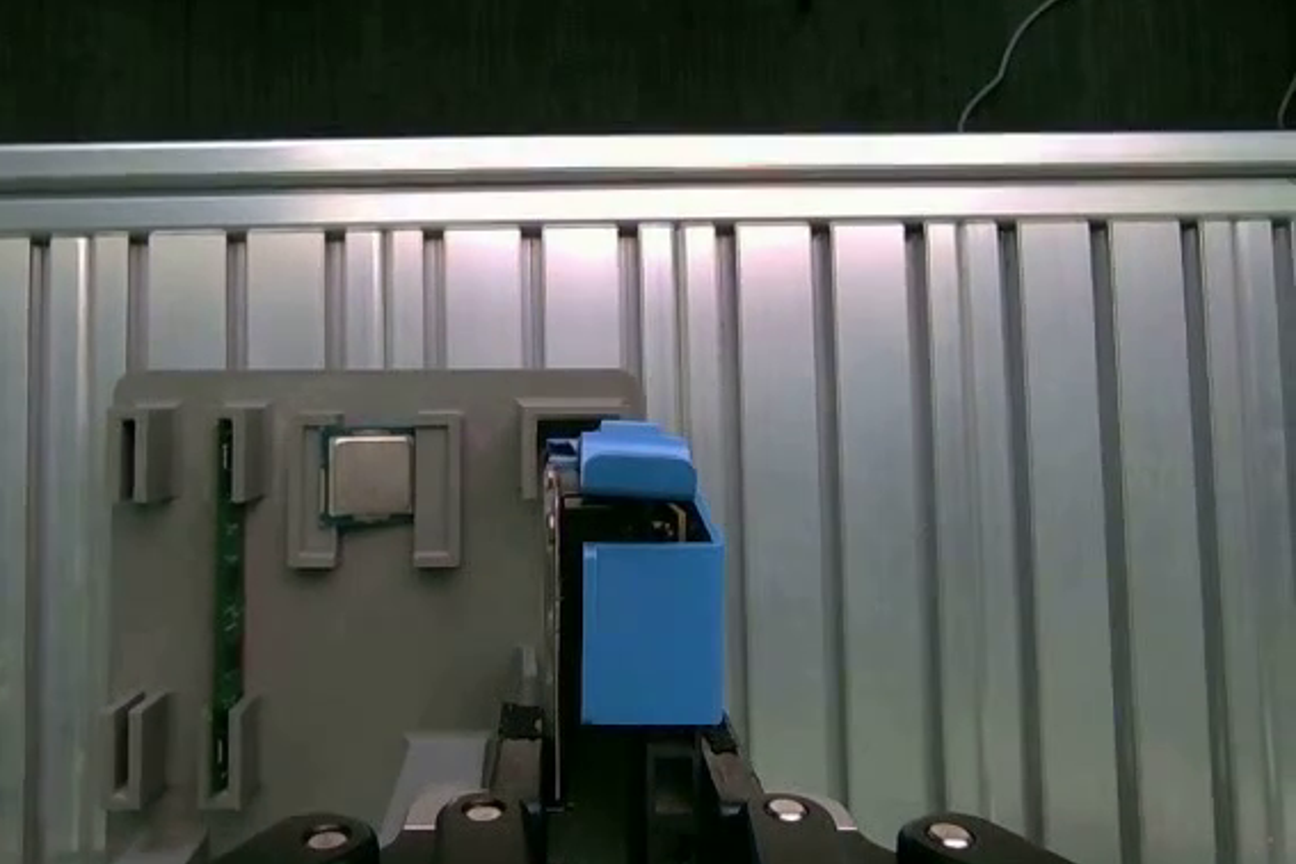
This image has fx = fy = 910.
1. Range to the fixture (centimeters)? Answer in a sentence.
Its depth is about 34.8 cm.
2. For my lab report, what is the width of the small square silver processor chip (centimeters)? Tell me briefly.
3.1 cm or so.
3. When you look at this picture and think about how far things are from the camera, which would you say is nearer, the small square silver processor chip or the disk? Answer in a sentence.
The disk is in front.
